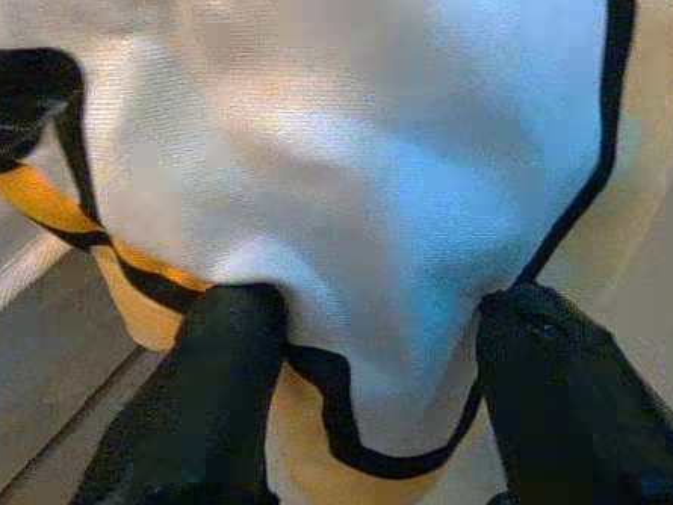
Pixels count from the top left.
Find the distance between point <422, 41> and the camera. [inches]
Approximately 2.6 inches.
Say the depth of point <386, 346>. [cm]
Approximately 9.5 centimeters.
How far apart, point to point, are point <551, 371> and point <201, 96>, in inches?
Approximately 2.2 inches.
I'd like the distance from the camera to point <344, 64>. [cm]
Approximately 7.1 centimeters.
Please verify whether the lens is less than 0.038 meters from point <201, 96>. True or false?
False.
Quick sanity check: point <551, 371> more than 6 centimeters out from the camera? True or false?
True.
